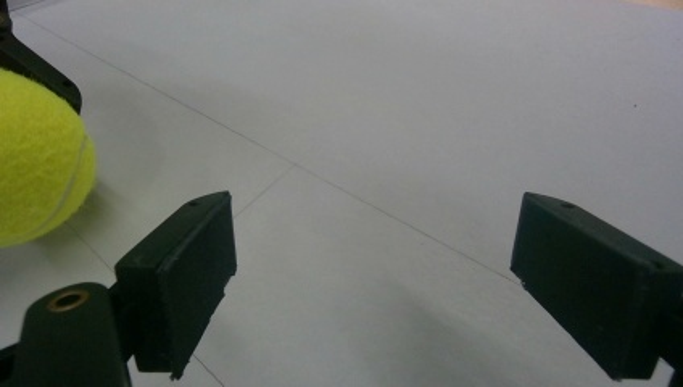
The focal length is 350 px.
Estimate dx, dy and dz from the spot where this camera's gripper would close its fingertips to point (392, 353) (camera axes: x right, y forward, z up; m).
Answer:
(0.009, 0.009, -0.049)

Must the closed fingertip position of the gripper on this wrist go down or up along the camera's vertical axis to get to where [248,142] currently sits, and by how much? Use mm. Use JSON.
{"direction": "up", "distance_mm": 35}

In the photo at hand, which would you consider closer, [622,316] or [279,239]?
[622,316]

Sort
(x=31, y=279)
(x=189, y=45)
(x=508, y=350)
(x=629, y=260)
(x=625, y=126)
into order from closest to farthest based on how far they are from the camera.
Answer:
(x=629, y=260), (x=508, y=350), (x=31, y=279), (x=625, y=126), (x=189, y=45)

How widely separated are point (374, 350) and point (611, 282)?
0.080m

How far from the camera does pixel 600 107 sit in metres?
0.205

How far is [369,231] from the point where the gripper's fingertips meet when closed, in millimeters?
44

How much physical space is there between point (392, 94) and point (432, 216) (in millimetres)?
98

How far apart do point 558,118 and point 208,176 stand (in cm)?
19.8

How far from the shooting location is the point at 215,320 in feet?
0.433

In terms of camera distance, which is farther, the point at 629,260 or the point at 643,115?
the point at 643,115

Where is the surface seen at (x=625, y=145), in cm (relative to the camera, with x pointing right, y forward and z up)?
(15.0, 18.3, 2.5)

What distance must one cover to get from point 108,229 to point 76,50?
0.210 metres

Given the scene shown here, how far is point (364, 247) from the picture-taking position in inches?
5.91

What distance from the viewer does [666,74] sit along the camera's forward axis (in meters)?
0.223

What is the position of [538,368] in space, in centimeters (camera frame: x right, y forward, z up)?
(6.6, 11.6, -5.9)

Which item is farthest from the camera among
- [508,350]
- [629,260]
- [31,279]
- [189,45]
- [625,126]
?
[189,45]

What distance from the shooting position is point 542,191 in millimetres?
166

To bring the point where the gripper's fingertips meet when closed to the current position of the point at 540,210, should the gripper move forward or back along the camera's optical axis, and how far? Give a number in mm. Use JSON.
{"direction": "back", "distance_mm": 29}

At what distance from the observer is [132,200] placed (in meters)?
0.174

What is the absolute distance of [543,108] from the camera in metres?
0.207

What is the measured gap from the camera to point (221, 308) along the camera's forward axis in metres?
0.135

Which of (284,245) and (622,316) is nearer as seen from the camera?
(622,316)

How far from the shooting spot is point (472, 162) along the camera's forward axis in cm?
18.1

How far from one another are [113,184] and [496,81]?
235mm

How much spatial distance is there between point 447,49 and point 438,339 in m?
0.211

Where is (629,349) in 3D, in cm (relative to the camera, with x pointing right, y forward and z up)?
(5.2, 6.2, -2.8)
